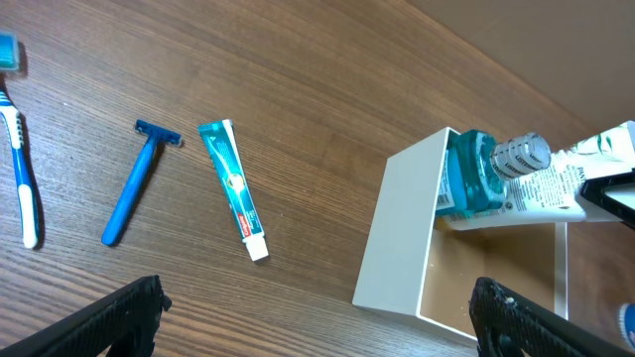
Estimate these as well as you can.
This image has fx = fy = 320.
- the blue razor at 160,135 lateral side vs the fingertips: left
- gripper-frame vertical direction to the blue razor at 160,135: down
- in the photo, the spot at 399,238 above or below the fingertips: above
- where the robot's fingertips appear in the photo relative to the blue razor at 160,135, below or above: below
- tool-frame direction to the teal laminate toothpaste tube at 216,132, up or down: down
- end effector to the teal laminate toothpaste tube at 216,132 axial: 9.3 inches
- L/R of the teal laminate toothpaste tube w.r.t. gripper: left
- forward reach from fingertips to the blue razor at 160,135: 8.4 inches
